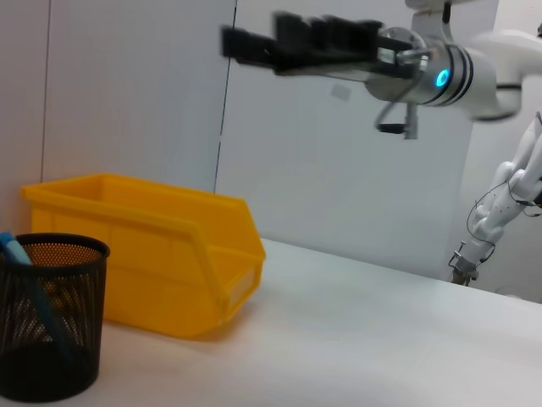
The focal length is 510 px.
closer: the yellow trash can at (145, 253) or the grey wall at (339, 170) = the yellow trash can
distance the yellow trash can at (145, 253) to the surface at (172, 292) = 4 cm
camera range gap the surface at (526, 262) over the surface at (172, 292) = 186 cm
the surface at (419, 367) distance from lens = 51 cm
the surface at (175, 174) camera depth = 79 cm
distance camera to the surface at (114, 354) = 45 cm
